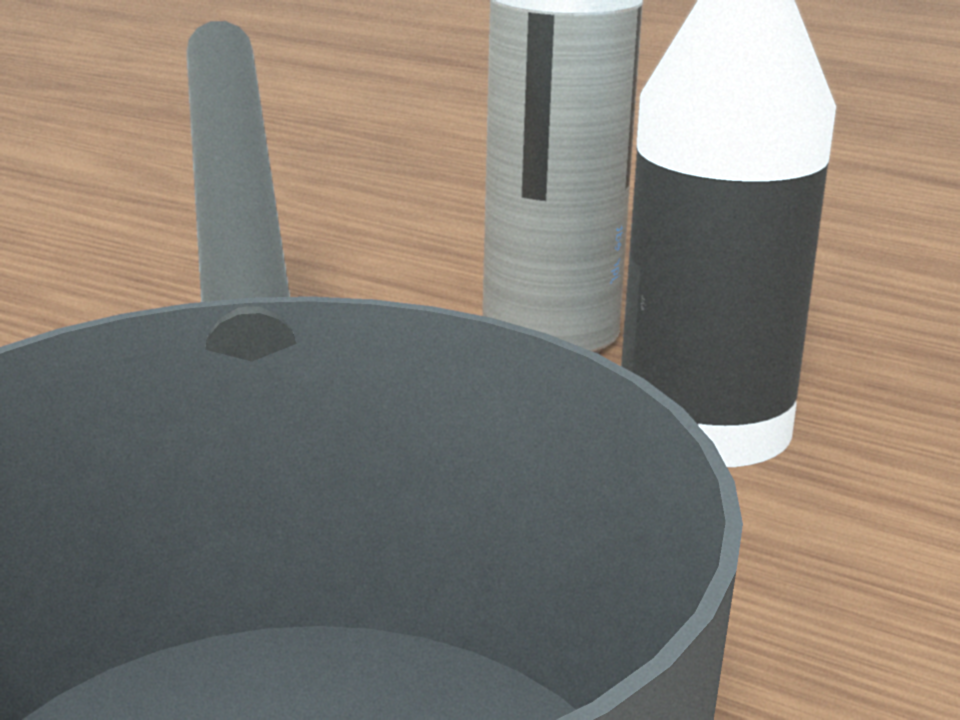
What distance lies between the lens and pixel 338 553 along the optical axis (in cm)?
35.8

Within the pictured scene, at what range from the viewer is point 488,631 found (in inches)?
13.92

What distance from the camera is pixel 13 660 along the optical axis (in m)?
0.325

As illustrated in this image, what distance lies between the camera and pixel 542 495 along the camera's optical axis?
0.328 meters

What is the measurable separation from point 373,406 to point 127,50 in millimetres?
686

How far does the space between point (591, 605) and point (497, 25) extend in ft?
0.767

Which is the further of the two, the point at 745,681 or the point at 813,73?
the point at 813,73

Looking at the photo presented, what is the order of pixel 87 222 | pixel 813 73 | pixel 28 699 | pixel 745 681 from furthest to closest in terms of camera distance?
pixel 87 222
pixel 813 73
pixel 745 681
pixel 28 699

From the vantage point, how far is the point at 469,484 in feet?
1.117

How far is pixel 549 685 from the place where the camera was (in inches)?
13.60

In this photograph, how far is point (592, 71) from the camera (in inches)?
18.74

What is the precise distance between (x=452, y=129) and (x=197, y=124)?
397mm

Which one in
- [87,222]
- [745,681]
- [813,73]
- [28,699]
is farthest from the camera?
[87,222]

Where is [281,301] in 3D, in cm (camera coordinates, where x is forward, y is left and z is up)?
(33.0, 4.7, 1.4)

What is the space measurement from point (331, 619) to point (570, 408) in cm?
9.7

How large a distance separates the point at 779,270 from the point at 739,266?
0.014 metres

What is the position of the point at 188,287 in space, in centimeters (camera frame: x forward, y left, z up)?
(58.2, 12.1, 3.0)

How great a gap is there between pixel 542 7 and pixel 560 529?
0.211 metres

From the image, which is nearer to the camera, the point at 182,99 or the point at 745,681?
the point at 745,681

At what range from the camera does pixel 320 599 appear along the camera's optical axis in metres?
0.364

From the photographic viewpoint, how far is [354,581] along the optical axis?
0.361m

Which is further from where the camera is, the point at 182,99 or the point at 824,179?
the point at 182,99

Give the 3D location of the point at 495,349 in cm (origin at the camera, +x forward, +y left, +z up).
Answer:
(32.3, -0.4, 0.2)
